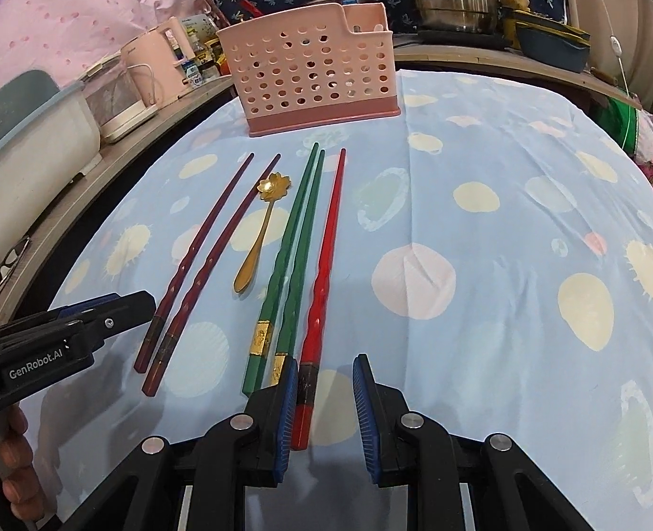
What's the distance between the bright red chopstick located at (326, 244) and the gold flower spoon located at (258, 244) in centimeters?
Approx. 4.8 centimetres

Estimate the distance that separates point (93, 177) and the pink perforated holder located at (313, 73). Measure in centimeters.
Approx. 36.7 centimetres

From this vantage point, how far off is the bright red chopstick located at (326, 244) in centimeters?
Approx. 18.1 centimetres

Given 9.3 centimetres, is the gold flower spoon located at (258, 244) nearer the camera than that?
No

